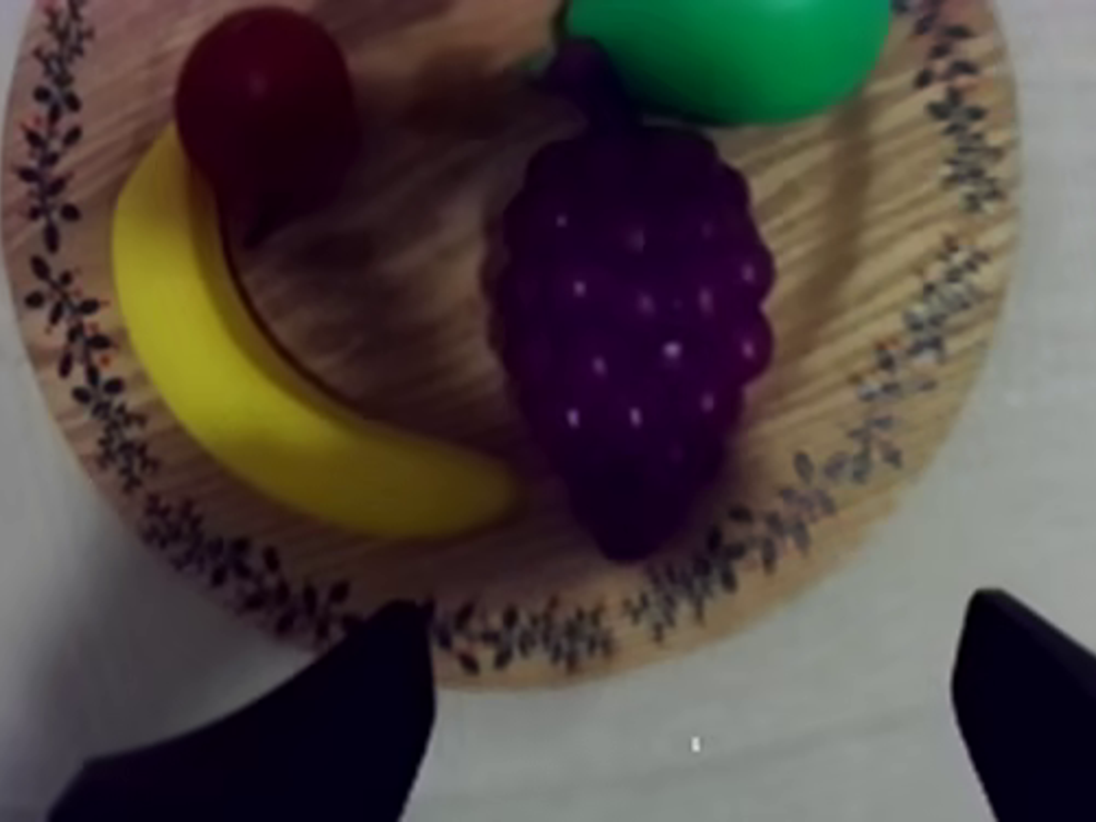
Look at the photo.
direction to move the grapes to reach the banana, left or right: left
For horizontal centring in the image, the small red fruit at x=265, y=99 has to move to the right.
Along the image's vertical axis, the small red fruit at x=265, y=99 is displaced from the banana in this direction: up.
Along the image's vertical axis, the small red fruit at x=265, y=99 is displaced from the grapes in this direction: up.
